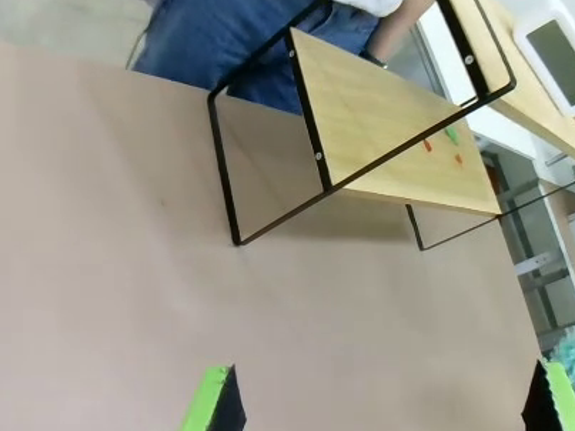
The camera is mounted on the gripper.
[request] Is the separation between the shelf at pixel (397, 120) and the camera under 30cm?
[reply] nope
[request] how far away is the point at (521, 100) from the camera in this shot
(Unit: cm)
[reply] 46.2cm
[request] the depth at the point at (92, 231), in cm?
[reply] 50.7cm
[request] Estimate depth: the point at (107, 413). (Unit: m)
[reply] 0.430m
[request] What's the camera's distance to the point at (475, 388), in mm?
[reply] 851mm
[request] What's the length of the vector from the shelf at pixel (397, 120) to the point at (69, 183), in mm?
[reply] 403mm
